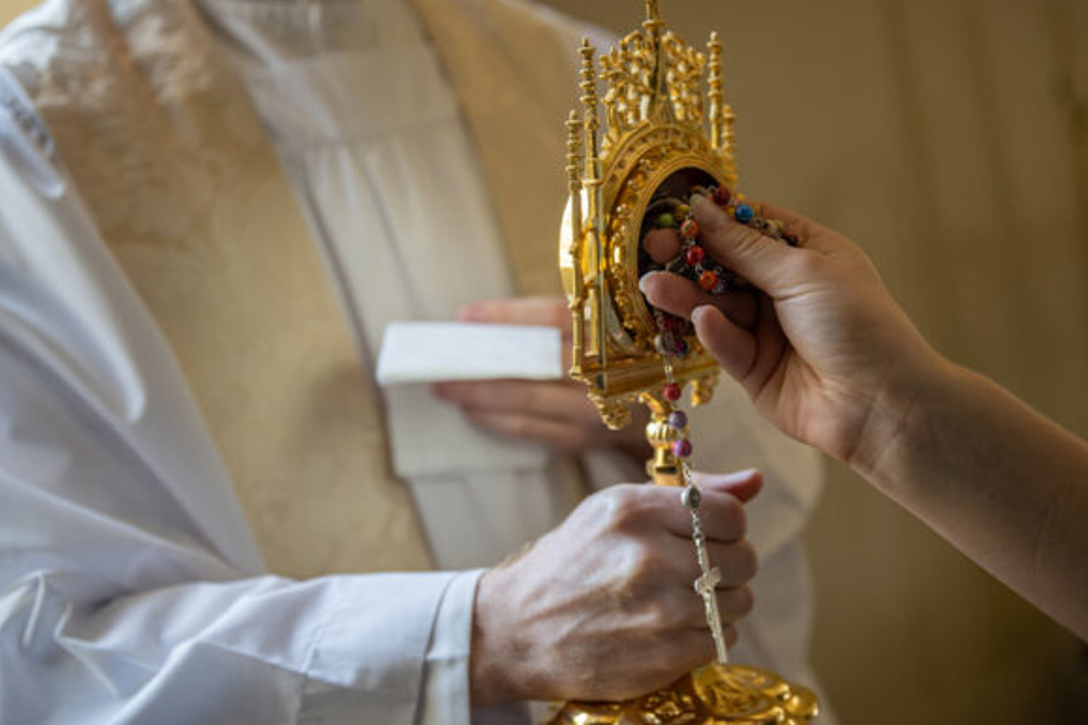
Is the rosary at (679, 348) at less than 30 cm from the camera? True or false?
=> false
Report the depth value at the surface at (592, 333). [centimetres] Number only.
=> 63.1
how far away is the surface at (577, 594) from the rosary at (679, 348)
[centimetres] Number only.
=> 11.8
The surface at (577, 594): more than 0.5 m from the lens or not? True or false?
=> true
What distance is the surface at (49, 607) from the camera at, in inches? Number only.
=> 27.7
